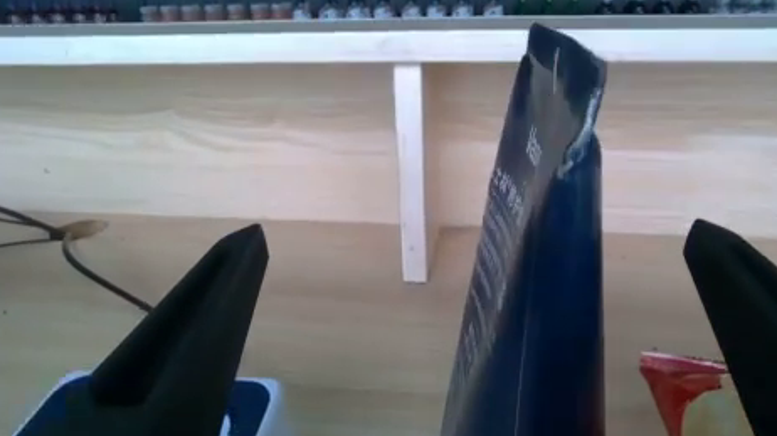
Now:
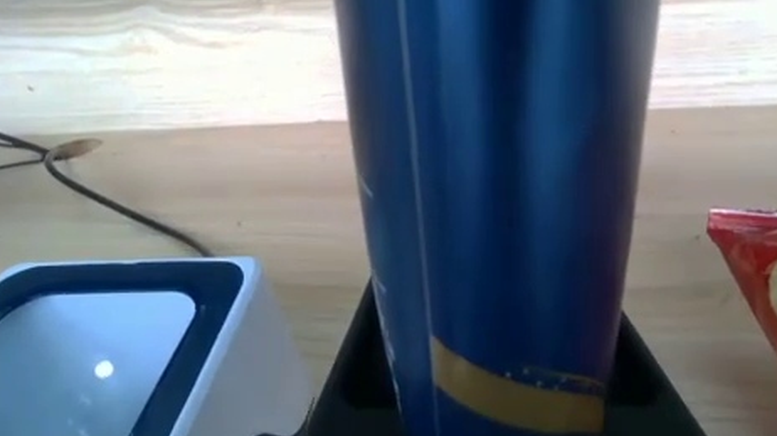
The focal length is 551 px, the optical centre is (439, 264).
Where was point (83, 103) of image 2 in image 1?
[93, 187]
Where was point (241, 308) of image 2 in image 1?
[267, 427]
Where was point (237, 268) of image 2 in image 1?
[265, 389]
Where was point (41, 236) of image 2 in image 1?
[52, 319]
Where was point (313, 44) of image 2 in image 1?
[314, 156]
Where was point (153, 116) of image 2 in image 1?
[159, 204]
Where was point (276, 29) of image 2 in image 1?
[283, 141]
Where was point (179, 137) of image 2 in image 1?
[182, 225]
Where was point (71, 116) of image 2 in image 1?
[80, 198]
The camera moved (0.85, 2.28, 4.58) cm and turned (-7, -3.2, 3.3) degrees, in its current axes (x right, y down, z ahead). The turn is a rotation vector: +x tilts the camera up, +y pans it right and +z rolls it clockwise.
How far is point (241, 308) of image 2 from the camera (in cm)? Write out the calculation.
Match in image 1: (267, 427)
Lens distortion: small
Corrected for the turn = (267, 427) rotated by (7, 3.2, -3.3) degrees = (312, 362)
Shift in x = 312 - 241 = 71 px
Pixels from centre = 312 - 439 = -127 px
Depth = (focal length * move right - pixels from centre * move ahead) / shift = (551 * 0.85 - (-127) * 4.58) / 71 = (468.35 - (-581.66)) / 71 = 1050.01 / 71 = 14.8 cm
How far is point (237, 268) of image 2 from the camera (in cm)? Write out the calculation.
Match in image 1: (265, 389)
Lens distortion: small
Corrected for the turn = (265, 389) rotated by (7, 3.2, -3.3) degrees = (307, 327)
Shift in x = 307 - 237 = 70 px
Pixels from centre = 307 - 439 = -132 px
Depth = (focal length * move right - pixels from centre * move ahead) / shift = (551 * 0.85 - (-132) * 4.58) / 70 = (468.35 - (-604.56)) / 70 = 1072.91 / 70 = 15.3 cm
